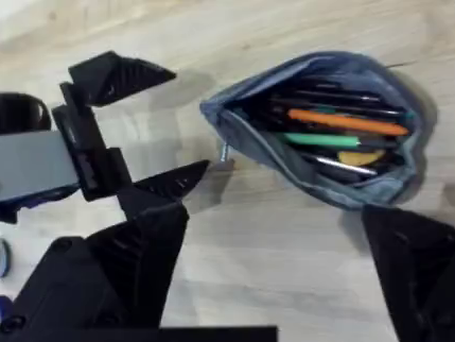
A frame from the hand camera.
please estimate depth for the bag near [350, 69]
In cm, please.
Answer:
32.7 centimeters
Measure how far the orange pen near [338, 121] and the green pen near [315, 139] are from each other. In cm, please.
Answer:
2.7 centimeters
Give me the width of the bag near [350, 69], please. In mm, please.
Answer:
113 millimeters
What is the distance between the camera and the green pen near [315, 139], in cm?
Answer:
37.1 centimeters
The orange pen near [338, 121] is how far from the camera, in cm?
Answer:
36.4 centimeters
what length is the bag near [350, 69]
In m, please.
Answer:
0.163 meters
